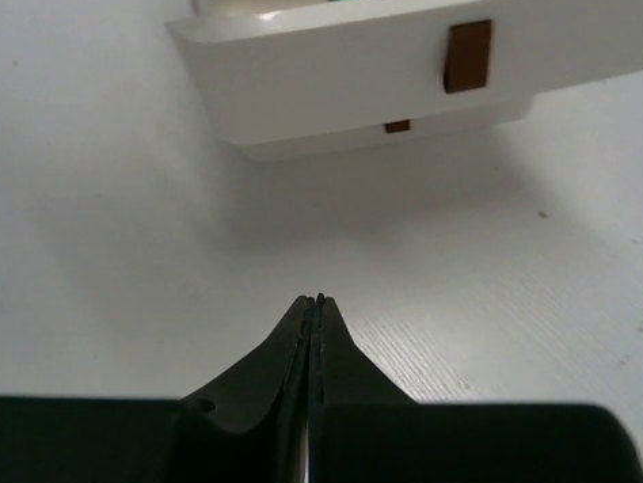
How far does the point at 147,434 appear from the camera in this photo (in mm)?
33

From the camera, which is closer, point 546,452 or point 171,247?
point 546,452

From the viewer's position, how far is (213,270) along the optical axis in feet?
1.404

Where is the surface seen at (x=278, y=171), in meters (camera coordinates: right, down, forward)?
(-0.037, -0.061, 0.467)

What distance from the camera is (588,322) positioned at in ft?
1.272

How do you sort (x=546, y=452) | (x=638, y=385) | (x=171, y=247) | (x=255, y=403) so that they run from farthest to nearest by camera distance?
(x=171, y=247), (x=638, y=385), (x=255, y=403), (x=546, y=452)

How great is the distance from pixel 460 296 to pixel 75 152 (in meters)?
0.365

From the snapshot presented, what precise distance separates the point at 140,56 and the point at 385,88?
364 millimetres

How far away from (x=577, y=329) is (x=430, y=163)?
0.179m

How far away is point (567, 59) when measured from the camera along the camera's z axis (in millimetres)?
276

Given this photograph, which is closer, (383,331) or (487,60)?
(487,60)

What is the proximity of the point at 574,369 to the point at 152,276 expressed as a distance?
328 mm

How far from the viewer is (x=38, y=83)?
534 mm

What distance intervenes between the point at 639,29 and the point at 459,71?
0.102m

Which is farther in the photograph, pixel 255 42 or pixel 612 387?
pixel 612 387

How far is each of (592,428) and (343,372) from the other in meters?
0.061

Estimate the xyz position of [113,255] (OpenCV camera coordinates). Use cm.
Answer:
(-17.1, 1.2, 44.0)

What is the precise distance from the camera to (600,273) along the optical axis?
1.327ft

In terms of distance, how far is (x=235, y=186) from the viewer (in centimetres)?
46.3

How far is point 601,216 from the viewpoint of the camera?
42.7cm

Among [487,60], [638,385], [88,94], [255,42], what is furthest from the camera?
[88,94]

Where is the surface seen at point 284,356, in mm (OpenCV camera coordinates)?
(-7, 22, 100)

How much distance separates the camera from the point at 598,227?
16.64 inches
